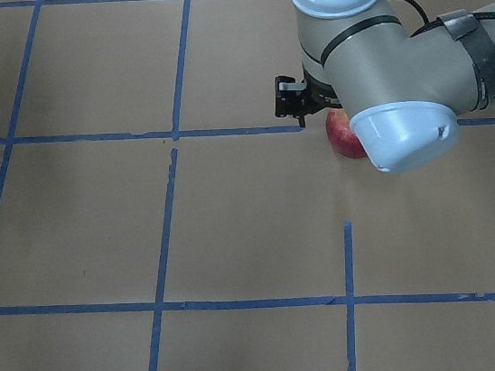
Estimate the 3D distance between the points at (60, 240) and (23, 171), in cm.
12.2
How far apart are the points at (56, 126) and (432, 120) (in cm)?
64.3
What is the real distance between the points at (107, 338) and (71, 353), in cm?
4.5
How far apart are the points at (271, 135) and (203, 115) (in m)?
0.105
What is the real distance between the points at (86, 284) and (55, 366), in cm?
10.1
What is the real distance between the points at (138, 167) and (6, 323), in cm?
25.3
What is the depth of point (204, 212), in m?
0.842
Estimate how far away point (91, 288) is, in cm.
80.7
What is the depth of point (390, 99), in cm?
47.6
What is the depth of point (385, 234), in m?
0.817
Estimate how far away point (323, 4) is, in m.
0.491
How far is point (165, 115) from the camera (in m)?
0.907
